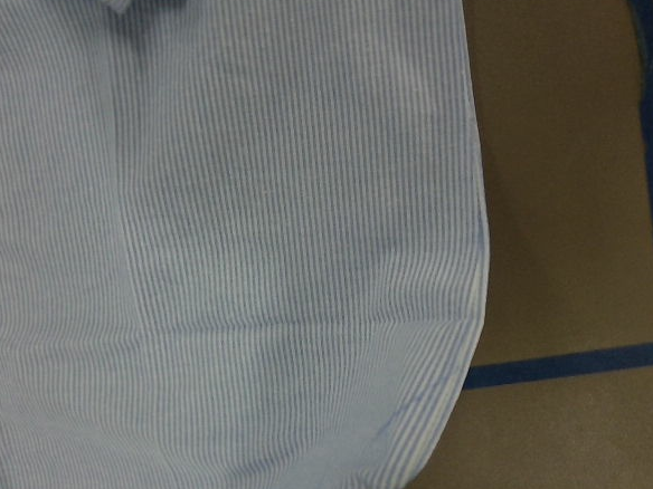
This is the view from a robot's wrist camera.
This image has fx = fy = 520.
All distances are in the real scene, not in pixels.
point-to-point distance pixel x=443, y=405–pixel x=166, y=245 ... 13.1 centimetres
nearer item, pixel x=46, y=172 vs pixel x=443, y=405 ... pixel x=443, y=405
pixel x=541, y=182 distance from lens ... 20.5 centimetres
